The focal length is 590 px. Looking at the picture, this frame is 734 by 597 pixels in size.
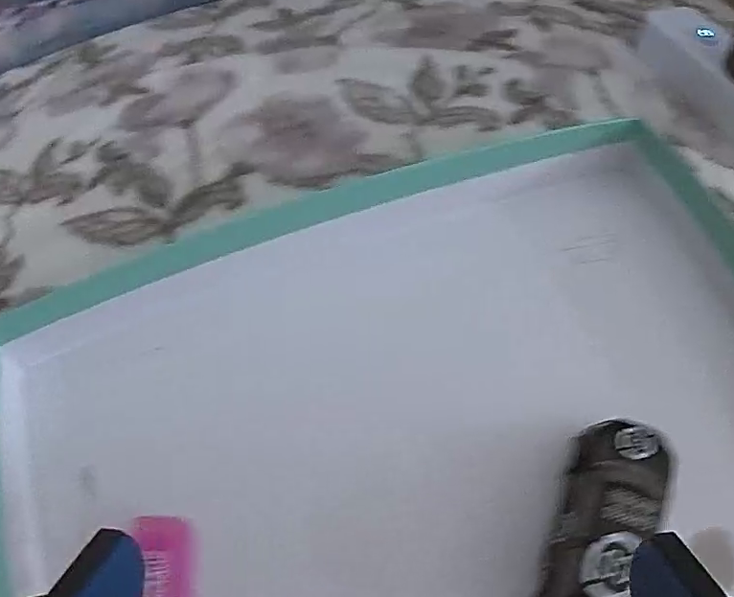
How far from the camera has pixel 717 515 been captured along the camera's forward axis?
0.17m

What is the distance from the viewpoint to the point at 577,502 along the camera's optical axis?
157 mm

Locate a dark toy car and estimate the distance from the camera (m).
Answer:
[607,534], 0.141 m

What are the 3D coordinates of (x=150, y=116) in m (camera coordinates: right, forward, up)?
(-0.121, 0.306, 0.105)

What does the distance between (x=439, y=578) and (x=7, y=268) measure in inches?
9.59

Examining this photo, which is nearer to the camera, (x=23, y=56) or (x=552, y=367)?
(x=552, y=367)

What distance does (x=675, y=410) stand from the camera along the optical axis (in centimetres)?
18.8

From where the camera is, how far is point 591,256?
0.23m

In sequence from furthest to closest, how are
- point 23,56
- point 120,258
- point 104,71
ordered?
point 23,56 → point 104,71 → point 120,258

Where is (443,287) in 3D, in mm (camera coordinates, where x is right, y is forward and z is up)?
(29, 223, 4)

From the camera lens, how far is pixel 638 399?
192mm

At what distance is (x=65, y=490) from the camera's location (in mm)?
190

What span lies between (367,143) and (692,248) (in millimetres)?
155

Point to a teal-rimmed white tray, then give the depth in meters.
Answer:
(275, 218), 0.217 meters

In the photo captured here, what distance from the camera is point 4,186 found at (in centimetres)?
29.2

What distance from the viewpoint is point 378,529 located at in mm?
175

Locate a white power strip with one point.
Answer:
[716,90]

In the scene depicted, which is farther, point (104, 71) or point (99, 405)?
point (104, 71)

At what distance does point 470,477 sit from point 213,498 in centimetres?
8.6

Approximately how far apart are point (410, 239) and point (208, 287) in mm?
82
